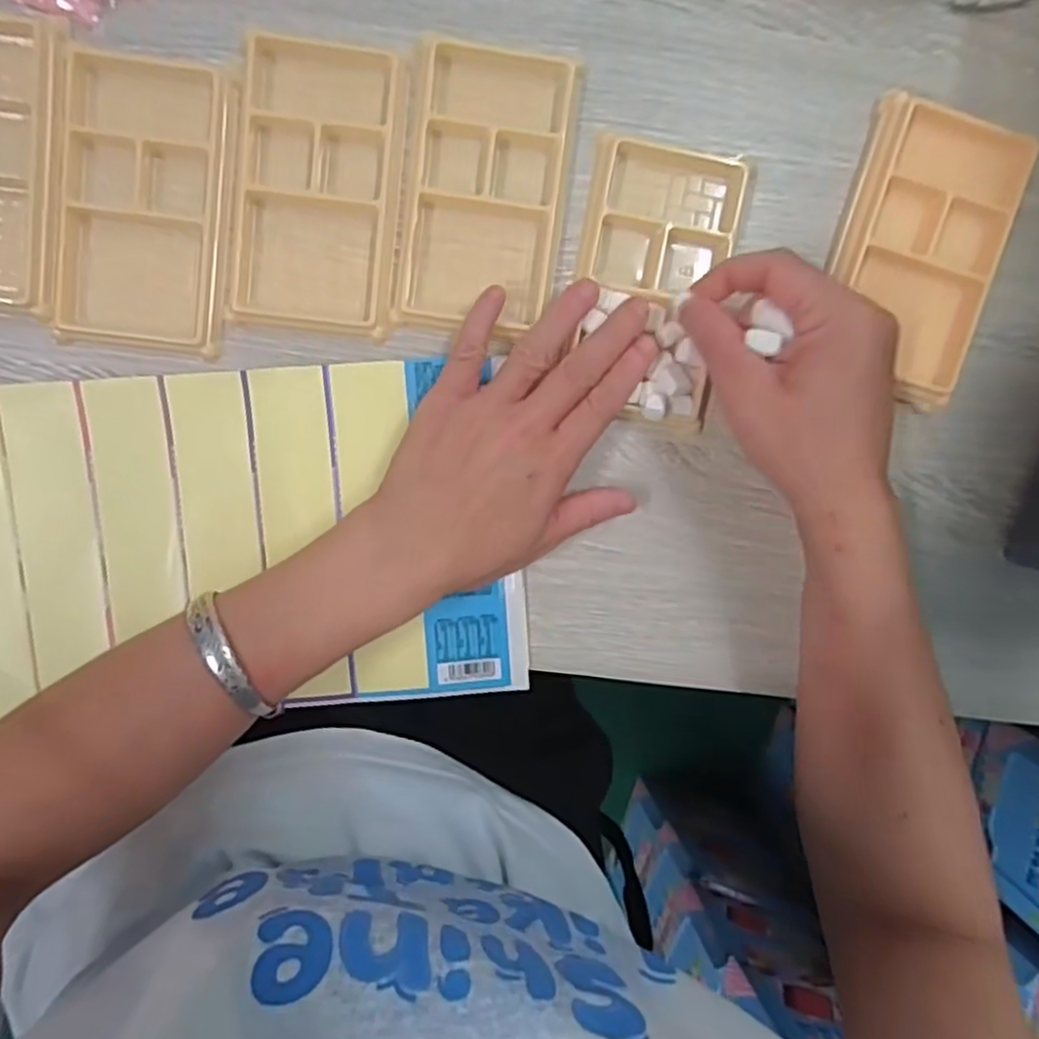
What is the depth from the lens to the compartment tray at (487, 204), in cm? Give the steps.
Opposite edges: (485, 45), (452, 328)
True size across the line of sight ≈ 13.9 cm
Size in pixels = √((485 − 452)² + (328 − 45)²) = 285 px
Focal length ≈ 740 px
Depth = focal length × true size / size in pixels = 740 × 13.9 / 285 = 36.1 cm
